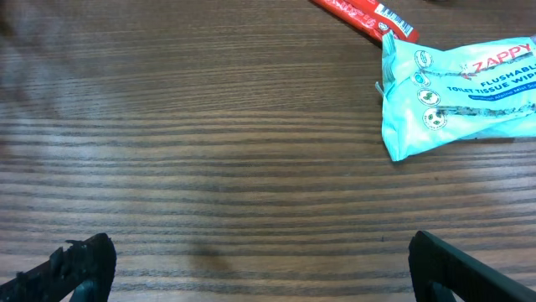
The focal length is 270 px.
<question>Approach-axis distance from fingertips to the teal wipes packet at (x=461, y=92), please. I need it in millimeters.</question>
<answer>102 millimeters</answer>
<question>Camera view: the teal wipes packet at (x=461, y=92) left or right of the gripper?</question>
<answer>Right</answer>
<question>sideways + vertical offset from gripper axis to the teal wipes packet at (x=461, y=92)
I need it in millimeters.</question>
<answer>124 millimeters to the right / 30 millimeters up</answer>
